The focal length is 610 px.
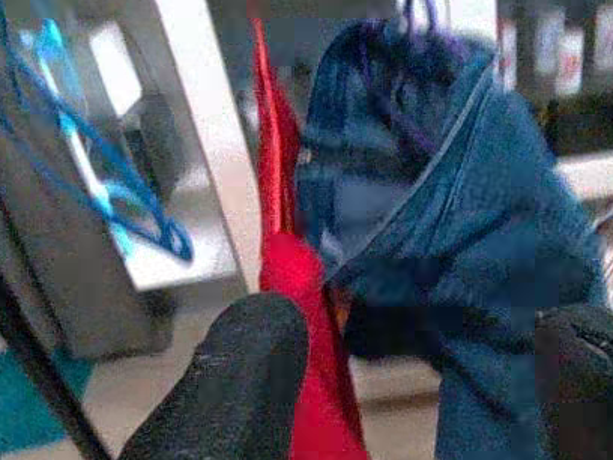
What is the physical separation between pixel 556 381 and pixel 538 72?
866 millimetres

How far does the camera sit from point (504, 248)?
0.986 feet

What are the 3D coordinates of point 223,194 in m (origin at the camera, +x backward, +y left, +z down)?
(-0.924, 0.121, -0.050)

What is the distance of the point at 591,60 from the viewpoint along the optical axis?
2.781 feet

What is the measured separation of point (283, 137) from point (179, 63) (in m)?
0.45

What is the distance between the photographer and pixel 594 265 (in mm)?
268

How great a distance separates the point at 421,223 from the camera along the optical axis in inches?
12.39

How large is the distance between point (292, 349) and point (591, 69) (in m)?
0.90

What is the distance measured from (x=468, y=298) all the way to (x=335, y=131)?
21.9cm

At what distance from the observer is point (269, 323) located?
87 mm

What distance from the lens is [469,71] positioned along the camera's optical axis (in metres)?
0.31

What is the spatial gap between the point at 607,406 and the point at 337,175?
1.429 feet

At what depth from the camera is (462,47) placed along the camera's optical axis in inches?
14.00

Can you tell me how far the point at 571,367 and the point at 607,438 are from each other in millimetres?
13

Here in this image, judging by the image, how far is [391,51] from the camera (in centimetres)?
45.1

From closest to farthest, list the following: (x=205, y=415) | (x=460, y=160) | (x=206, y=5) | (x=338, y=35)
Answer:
(x=205, y=415), (x=460, y=160), (x=338, y=35), (x=206, y=5)

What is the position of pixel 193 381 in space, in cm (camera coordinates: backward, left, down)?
(-7.5, 1.4, 1.9)

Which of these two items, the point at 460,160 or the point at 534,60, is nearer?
the point at 460,160

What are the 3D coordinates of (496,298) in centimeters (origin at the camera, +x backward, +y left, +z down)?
(-32.7, -10.6, 3.8)

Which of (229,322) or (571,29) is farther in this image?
(571,29)

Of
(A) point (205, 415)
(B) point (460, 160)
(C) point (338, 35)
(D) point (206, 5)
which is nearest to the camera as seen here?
(A) point (205, 415)

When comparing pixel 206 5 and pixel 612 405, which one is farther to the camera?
pixel 206 5

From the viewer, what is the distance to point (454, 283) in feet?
1.10
